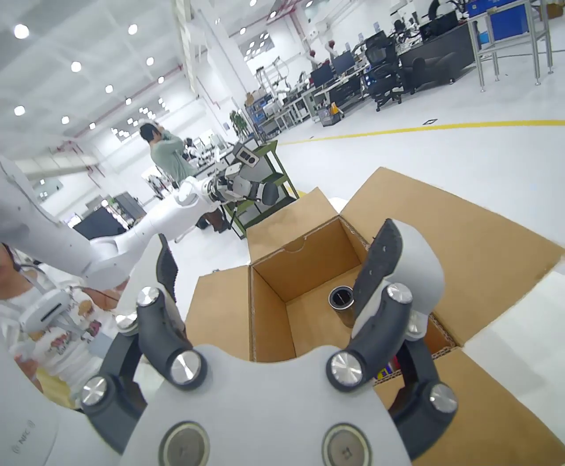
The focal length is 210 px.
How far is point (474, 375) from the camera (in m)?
0.147
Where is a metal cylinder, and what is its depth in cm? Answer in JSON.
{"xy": [340, 298], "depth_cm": 41.0}
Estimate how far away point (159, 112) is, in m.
6.072
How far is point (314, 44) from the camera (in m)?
5.891
